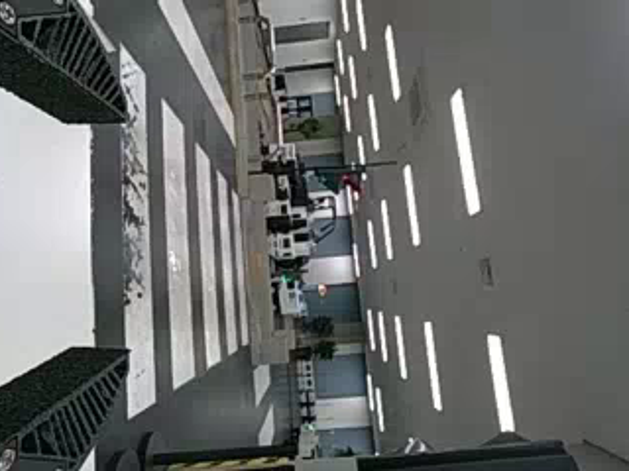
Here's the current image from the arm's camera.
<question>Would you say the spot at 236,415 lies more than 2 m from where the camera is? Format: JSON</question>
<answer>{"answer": true}</answer>
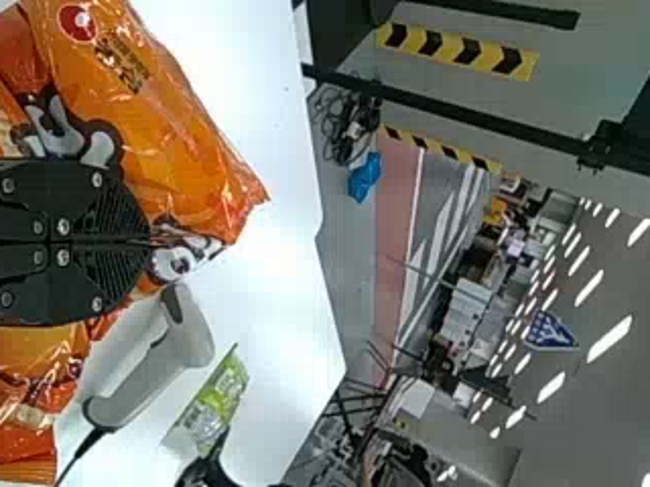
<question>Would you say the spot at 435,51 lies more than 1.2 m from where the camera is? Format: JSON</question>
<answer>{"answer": true}</answer>
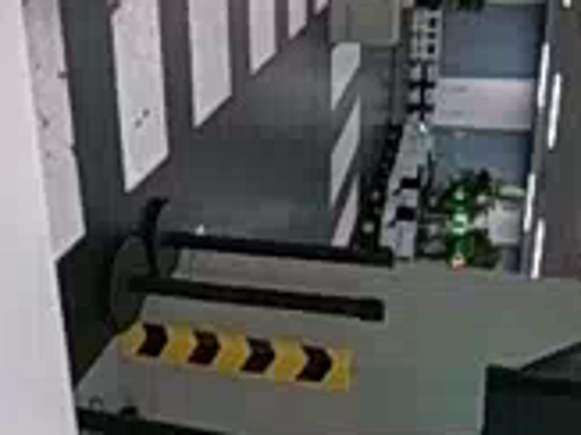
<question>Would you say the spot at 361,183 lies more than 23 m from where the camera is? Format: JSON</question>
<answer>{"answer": false}</answer>
